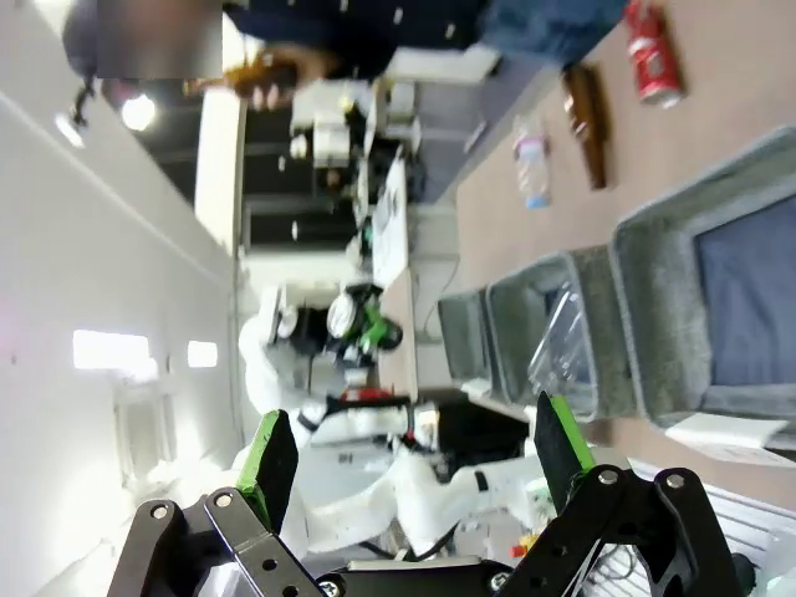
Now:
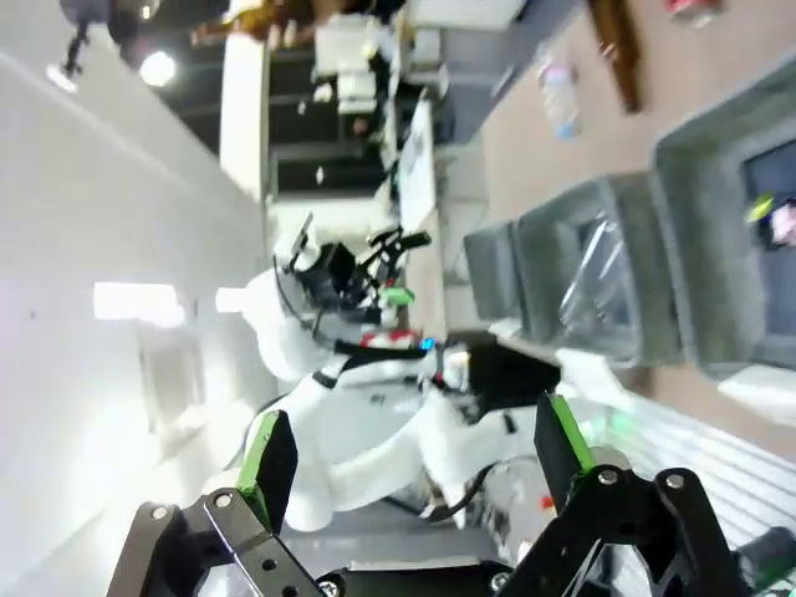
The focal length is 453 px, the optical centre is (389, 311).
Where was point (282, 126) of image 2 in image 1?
[255, 176]
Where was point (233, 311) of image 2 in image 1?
[203, 366]
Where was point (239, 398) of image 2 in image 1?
[208, 454]
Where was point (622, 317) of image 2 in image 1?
[583, 376]
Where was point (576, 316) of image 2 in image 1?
[543, 375]
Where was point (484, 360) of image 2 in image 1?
[453, 419]
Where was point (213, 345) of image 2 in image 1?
[183, 400]
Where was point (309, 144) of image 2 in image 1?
[282, 197]
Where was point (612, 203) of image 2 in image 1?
[575, 276]
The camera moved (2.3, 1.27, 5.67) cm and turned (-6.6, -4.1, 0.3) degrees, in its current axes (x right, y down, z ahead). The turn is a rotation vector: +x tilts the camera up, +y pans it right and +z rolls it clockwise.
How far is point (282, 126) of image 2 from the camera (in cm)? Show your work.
In image 1: (255, 176)
Lens distortion: too large to triangulate
Estimated depth: about 469.2 cm
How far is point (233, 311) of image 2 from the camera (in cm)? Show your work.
In image 1: (203, 366)
Lens distortion: too large to triangulate
Estimated depth: about 385.8 cm
